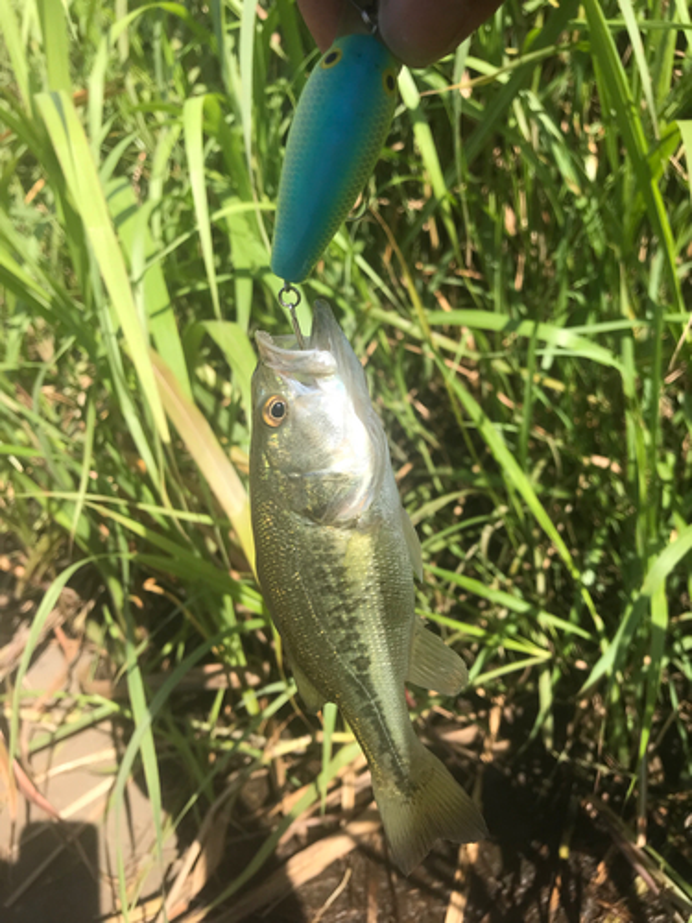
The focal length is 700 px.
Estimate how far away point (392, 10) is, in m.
0.180
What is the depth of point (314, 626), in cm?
21.7
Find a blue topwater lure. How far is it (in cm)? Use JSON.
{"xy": [331, 148], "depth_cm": 17.3}
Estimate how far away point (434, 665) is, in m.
0.228
